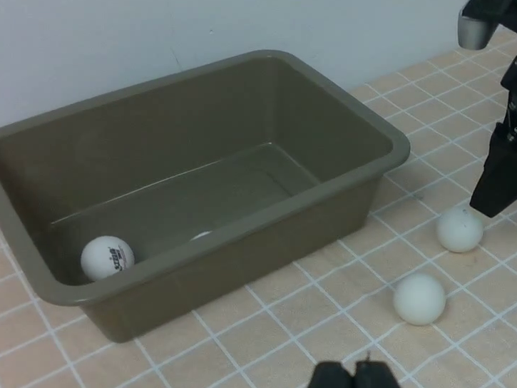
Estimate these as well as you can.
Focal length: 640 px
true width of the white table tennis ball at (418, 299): 4 centimetres
